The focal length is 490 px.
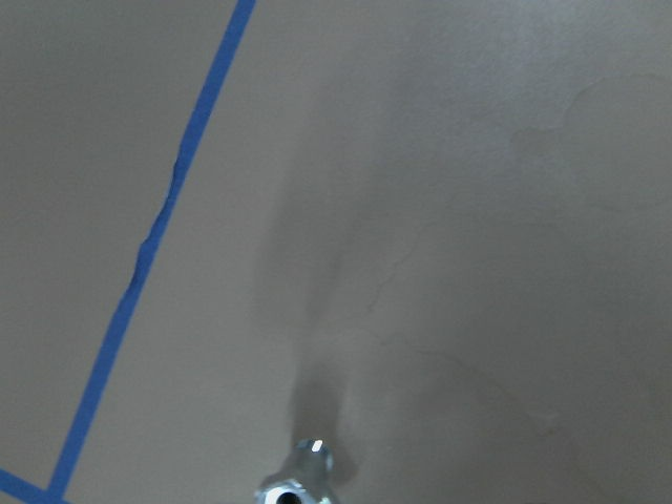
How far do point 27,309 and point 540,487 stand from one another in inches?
10.87

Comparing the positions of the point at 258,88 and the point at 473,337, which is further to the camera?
the point at 258,88

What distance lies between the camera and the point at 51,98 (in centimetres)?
27.3

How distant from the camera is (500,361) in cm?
23.2

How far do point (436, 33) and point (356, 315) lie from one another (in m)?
0.150

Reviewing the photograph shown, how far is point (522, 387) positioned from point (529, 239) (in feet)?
0.232

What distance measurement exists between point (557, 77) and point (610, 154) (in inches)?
1.82

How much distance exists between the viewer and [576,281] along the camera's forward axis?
0.759ft

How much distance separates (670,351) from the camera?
224 mm

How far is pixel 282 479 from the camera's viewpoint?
0.626ft

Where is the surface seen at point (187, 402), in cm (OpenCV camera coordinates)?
(-7.5, 7.7, 24.8)

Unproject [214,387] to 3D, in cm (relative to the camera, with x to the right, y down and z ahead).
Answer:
(-6.1, 6.9, 24.7)

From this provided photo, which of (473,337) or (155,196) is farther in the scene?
(155,196)

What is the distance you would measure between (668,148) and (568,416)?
136 millimetres

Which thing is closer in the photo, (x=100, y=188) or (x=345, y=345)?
(x=345, y=345)

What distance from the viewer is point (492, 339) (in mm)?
234

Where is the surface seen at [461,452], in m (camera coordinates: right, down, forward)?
(0.060, 0.095, 0.231)

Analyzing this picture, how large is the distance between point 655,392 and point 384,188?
0.517ft

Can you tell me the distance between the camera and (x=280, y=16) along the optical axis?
26.0 cm

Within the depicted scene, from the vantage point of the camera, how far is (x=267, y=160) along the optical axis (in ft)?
0.835

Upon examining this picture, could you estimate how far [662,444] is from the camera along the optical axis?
22.1 centimetres
